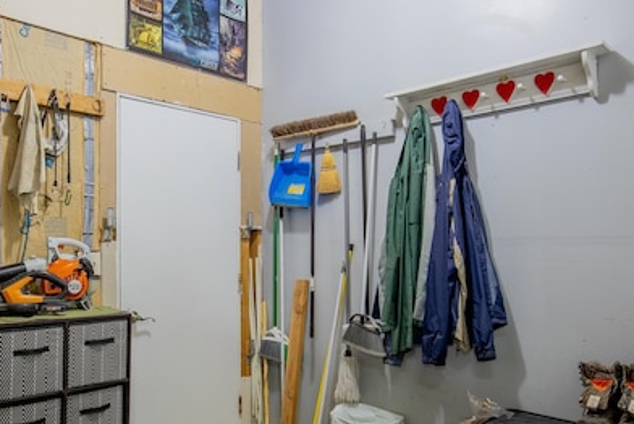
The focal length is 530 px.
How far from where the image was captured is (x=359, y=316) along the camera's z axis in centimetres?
280

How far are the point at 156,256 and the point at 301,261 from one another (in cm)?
89

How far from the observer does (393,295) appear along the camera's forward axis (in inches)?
105

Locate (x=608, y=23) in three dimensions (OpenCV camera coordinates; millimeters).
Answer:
(1181, -759, 2366)

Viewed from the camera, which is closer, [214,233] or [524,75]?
[524,75]

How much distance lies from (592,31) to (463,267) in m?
1.11

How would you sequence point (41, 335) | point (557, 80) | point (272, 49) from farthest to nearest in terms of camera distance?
1. point (272, 49)
2. point (557, 80)
3. point (41, 335)

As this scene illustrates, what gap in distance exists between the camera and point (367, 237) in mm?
2959

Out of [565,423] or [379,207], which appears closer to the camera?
[565,423]

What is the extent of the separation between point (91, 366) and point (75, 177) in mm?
973

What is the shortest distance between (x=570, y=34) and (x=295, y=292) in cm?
189

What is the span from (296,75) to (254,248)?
44.6 inches

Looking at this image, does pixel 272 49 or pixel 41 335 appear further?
pixel 272 49

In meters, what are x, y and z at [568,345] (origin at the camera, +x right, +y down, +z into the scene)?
(1.07, 0.58, 2.34)

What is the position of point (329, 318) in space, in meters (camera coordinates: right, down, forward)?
(0.07, 0.63, 3.12)

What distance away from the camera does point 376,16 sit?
3091 millimetres

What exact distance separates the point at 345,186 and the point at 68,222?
1.53 metres

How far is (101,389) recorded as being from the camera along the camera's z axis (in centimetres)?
223

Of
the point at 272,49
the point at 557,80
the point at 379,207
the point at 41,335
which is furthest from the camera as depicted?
the point at 272,49

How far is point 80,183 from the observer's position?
2621mm

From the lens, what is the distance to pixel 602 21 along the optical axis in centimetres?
238

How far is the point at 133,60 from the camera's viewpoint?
2911mm

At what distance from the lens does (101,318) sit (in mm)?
2232
